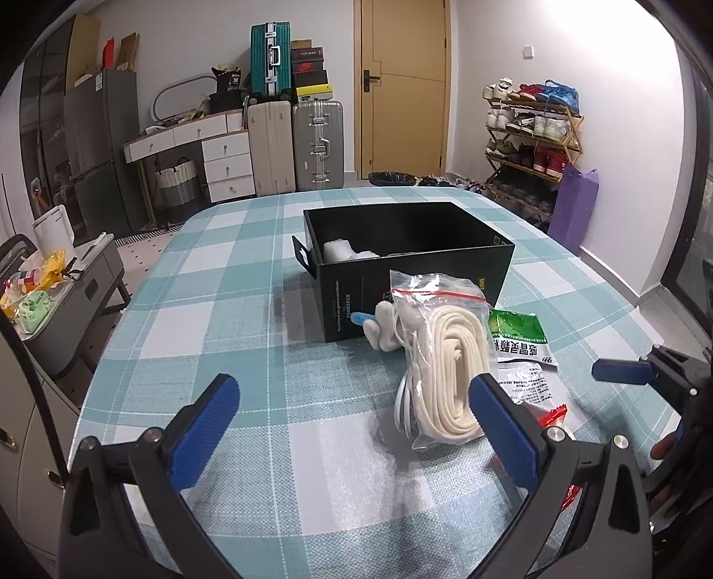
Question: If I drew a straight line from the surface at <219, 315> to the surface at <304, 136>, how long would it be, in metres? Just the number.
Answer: 1.74

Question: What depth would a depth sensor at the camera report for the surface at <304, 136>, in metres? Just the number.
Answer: 1.59

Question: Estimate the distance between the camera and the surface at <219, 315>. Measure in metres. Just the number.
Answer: 0.25

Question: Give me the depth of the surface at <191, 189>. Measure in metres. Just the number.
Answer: 1.64

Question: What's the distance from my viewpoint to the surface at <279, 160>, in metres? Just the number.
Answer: 1.66

